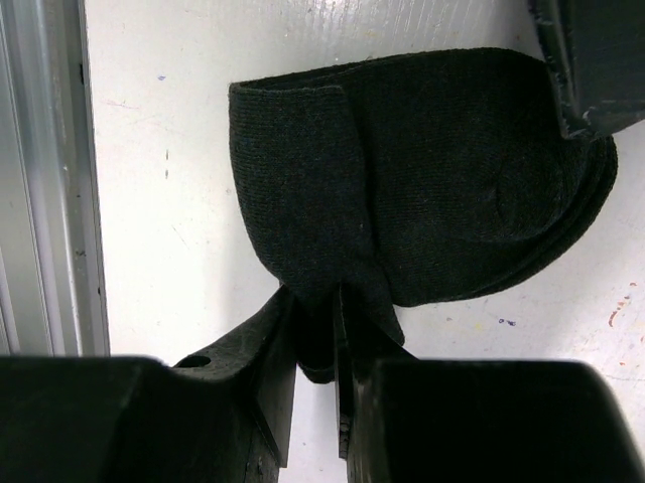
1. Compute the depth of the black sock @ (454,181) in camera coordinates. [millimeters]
127 mm
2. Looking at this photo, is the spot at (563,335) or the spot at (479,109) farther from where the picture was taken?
The spot at (563,335)
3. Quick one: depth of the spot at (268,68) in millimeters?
139 mm
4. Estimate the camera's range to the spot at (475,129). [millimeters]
122 mm
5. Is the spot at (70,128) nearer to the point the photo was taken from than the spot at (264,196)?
No
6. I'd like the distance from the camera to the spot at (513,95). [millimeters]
119 mm
